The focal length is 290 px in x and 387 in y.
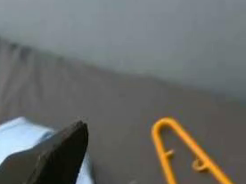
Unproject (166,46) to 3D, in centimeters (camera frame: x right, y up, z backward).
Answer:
(9.5, 7.3, -62.8)

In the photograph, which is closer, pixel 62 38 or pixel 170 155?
pixel 170 155

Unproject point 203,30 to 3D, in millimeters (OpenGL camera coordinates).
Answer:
(161, 92, -571)

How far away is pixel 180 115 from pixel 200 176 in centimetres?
13.5

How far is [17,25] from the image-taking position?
32.77 inches

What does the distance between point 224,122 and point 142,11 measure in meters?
0.243

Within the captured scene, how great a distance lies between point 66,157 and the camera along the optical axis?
107 mm

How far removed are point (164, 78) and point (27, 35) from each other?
0.385 m

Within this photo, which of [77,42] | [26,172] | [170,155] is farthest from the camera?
[77,42]

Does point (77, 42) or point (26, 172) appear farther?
point (77, 42)

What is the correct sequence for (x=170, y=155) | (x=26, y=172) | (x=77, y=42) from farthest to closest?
(x=77, y=42) → (x=170, y=155) → (x=26, y=172)

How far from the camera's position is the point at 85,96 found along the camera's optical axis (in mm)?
671

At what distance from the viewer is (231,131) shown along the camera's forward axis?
1.793ft

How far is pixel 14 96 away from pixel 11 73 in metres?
0.080

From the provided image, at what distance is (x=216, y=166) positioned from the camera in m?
0.488

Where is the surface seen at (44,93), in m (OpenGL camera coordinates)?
(-0.168, -0.005, -0.694)

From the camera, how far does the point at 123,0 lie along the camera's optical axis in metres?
0.642

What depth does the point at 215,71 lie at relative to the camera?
0.588 m

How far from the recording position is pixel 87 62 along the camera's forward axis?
758 millimetres

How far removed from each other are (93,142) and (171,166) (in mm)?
160

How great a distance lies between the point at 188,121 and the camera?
577 mm

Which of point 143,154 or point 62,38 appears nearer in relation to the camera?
point 143,154

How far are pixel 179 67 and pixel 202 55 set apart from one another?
59 millimetres
